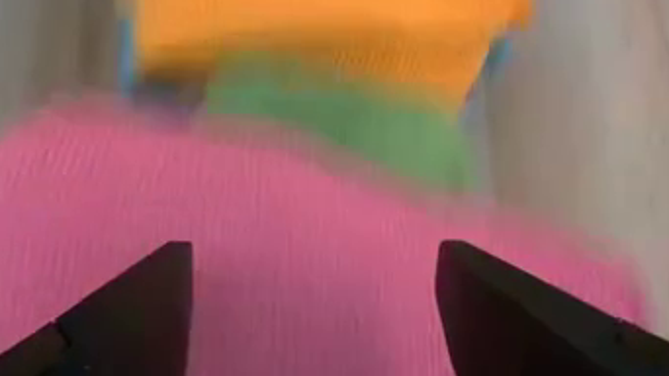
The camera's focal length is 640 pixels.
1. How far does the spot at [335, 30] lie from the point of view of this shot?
That's 6.1 inches.
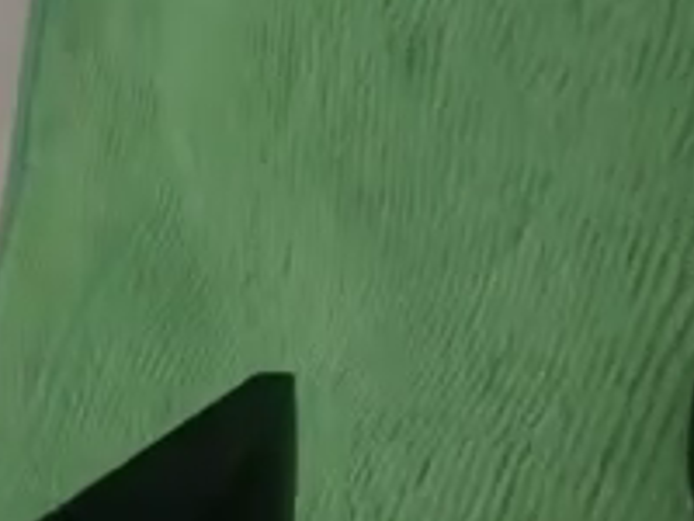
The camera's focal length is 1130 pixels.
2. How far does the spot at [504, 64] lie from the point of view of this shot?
That's 5.5 inches.
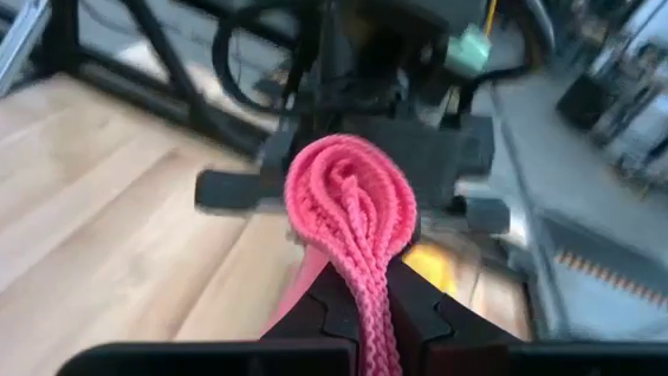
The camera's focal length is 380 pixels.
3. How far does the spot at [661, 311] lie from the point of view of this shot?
That's 91.3 inches.
